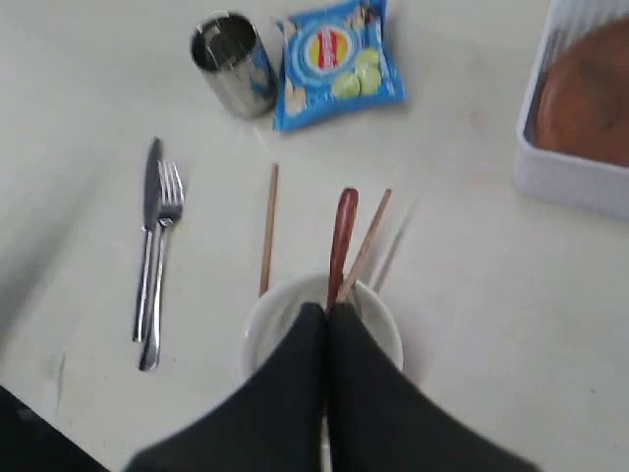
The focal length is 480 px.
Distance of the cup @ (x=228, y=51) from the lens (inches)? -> From where the picture was taken, the cup @ (x=228, y=51) is about 19.0 in away.
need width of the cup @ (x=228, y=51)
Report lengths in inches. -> Measured across, the cup @ (x=228, y=51) comes to 2.4 in.
